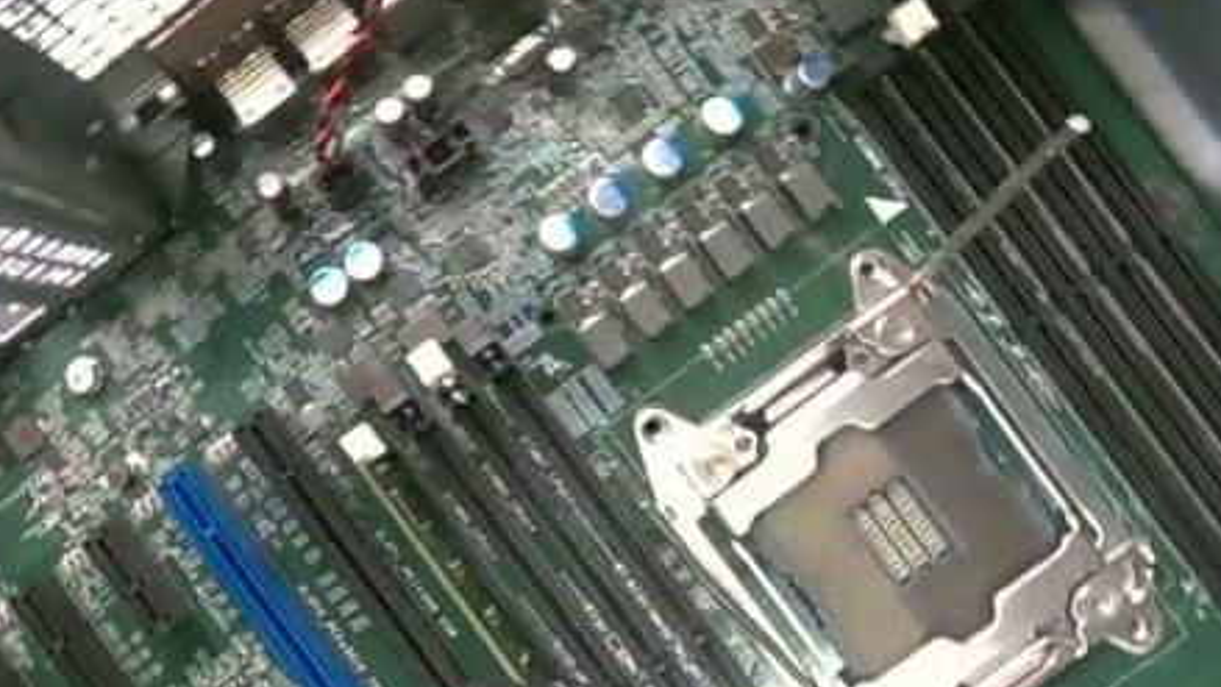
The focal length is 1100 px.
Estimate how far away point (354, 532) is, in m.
0.232
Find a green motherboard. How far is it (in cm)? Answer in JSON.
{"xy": [424, 426], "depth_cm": 23.0}
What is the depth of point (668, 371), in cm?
23.5
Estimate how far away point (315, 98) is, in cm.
23.7
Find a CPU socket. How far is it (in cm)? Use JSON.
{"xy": [888, 510], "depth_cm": 23.2}
